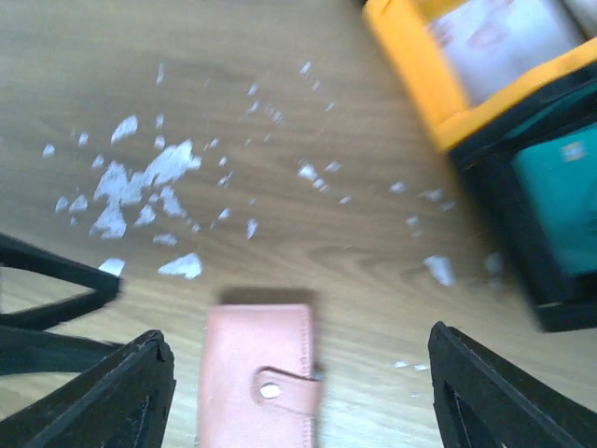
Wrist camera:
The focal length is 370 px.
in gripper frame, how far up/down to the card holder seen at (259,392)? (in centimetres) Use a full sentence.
The gripper's vertical error to the card holder seen at (259,392), expressed in its own frame, is 12.3 cm down.
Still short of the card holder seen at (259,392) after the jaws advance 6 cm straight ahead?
Yes.
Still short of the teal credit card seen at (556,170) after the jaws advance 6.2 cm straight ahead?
Yes.
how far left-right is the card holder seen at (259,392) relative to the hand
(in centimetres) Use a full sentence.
For the fingers to line up with the card holder seen at (259,392), the hand should shift 2.6 cm to the left.
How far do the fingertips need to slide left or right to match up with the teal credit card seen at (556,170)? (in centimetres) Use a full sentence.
The arm's lateral step to align the jaws with the teal credit card seen at (556,170) is 16.3 cm to the right.
